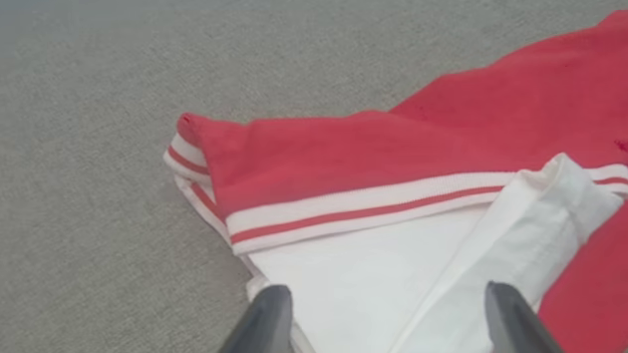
Measured from the camera, the closer of pixel (249, 227) and pixel (488, 105) is pixel (249, 227).
Measured from the camera, the closer of pixel (617, 63) and pixel (33, 351) is pixel (33, 351).
Measured from the camera, the closer of pixel (325, 346) and the garment at pixel (556, 131) is pixel (325, 346).
Measured from the camera, the closer of pixel (624, 161) and pixel (534, 9) is pixel (624, 161).
distance from the garment at pixel (556, 131) to pixel (33, 351) is roughly 0.238 m
